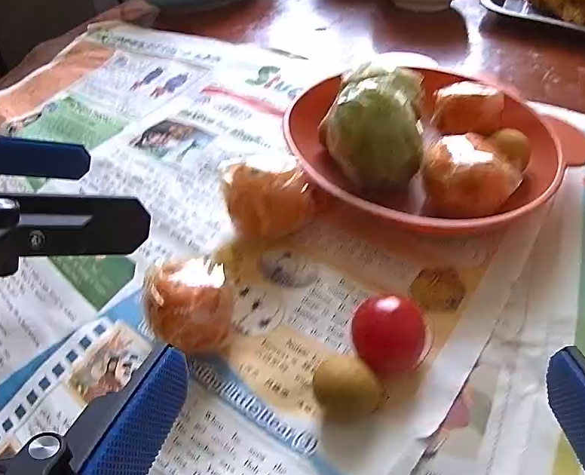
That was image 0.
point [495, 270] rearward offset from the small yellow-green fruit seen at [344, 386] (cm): 4.3
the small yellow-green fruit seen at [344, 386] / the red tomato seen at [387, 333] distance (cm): 2.4
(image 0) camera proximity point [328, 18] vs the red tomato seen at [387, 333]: red tomato seen at [387, 333]
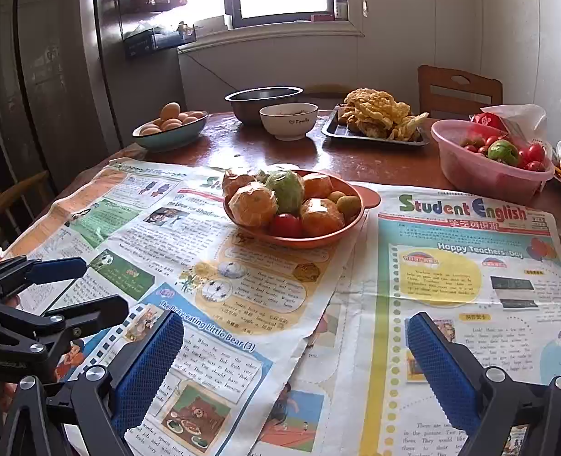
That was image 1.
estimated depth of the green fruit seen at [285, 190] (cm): 27.8
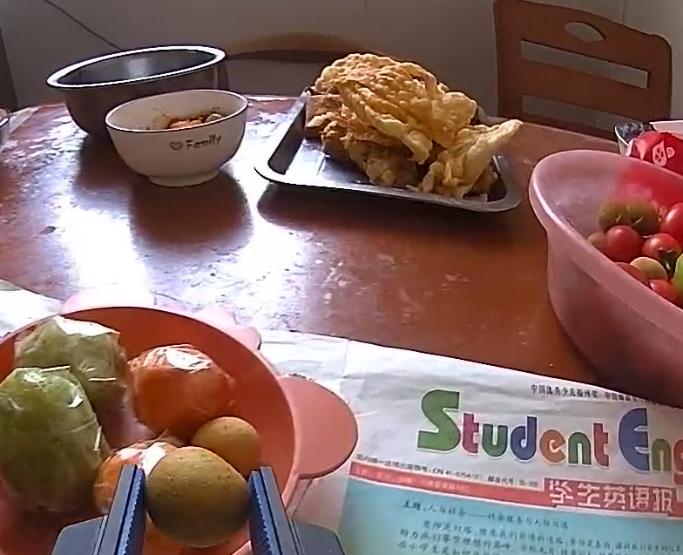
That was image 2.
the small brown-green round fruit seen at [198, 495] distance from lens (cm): 10.2
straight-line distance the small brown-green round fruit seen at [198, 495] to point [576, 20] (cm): 116.3
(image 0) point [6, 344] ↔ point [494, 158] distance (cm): 25.8
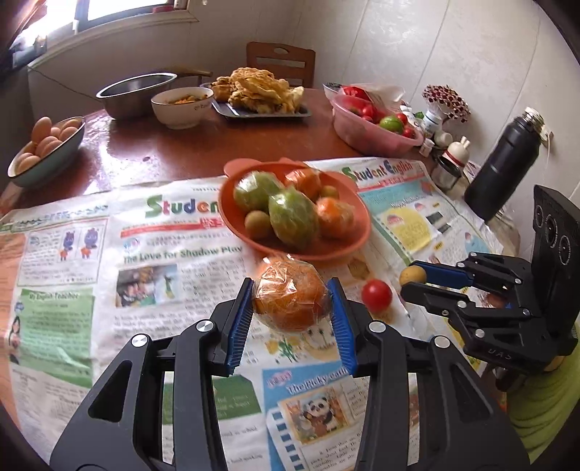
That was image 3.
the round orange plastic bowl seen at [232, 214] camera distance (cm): 20.2
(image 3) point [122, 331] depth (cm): 12.4
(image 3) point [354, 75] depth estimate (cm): 87.6
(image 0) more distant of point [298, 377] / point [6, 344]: point [6, 344]
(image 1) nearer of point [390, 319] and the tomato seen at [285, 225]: point [390, 319]
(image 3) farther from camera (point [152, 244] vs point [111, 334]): point [152, 244]
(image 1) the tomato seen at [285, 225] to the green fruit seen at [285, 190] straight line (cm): 3.9
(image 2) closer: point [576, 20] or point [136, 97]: point [136, 97]
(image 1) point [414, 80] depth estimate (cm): 111.6
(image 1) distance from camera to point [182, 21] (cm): 90.8
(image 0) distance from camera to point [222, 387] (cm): 17.5
